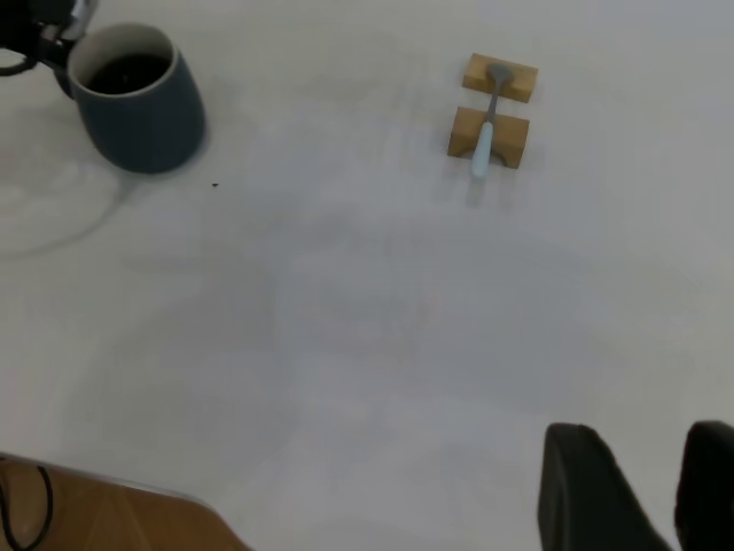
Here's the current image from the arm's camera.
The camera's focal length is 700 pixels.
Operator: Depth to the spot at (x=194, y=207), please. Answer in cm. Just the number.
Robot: 54.9
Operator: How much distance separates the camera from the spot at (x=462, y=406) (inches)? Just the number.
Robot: 18.9
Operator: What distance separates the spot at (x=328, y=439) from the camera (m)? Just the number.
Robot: 0.468
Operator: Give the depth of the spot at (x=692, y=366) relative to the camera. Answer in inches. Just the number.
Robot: 19.7
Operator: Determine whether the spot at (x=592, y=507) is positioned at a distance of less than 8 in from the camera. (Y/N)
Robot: Y
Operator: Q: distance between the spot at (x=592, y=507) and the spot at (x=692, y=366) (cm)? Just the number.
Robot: 45.4
